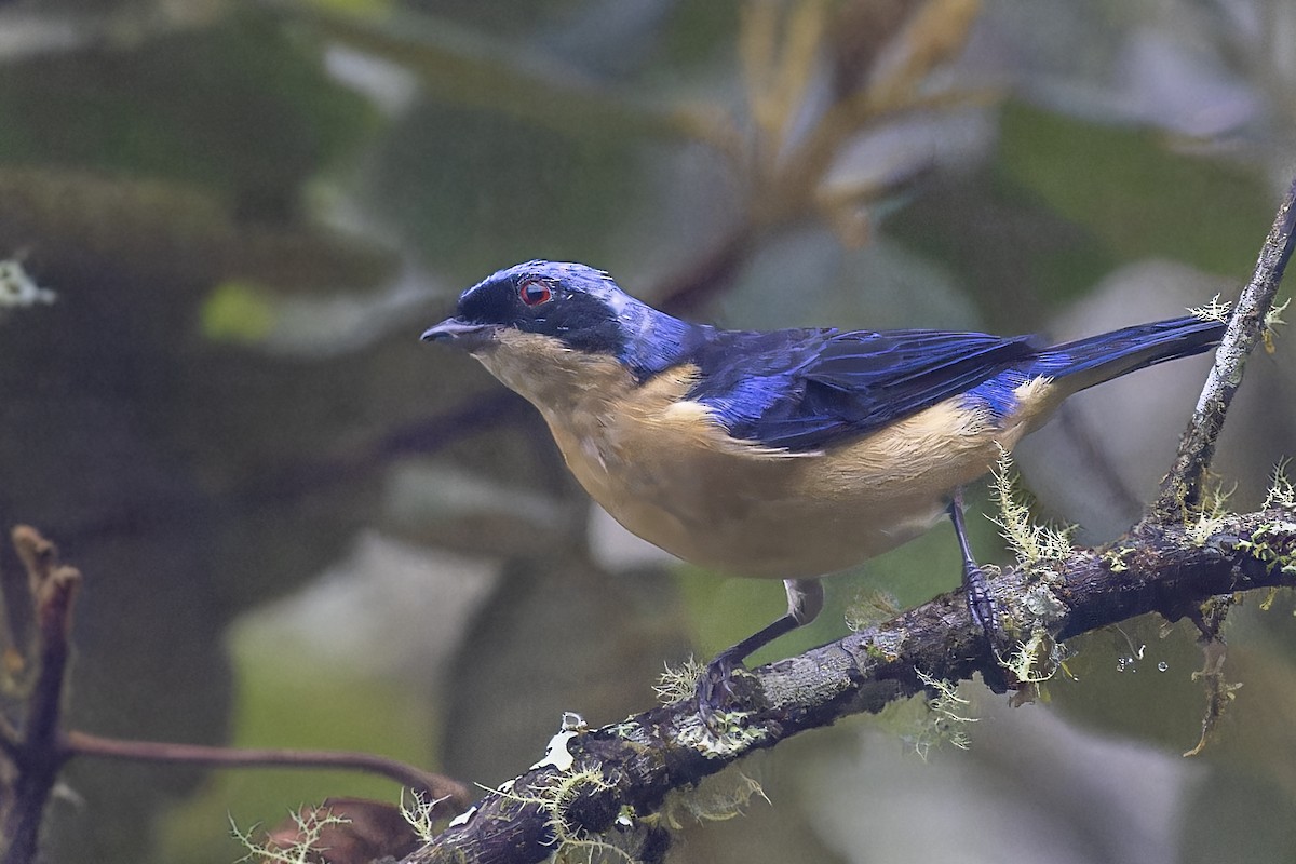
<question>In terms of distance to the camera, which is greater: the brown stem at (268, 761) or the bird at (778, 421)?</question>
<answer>the brown stem</answer>
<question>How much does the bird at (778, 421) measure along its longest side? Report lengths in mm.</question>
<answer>130 millimetres</answer>
